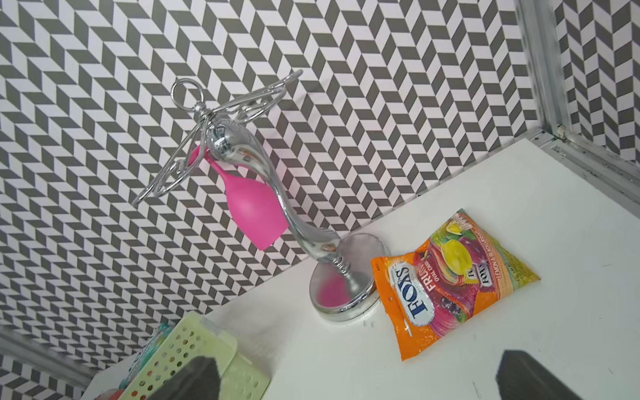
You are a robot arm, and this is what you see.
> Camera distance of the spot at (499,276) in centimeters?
about 32.5 cm
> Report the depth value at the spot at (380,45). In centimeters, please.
about 42.2 cm
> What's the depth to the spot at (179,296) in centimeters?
about 67.9 cm
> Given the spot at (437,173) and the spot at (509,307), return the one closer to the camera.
the spot at (509,307)
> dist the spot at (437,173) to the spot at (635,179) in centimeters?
about 25.8 cm
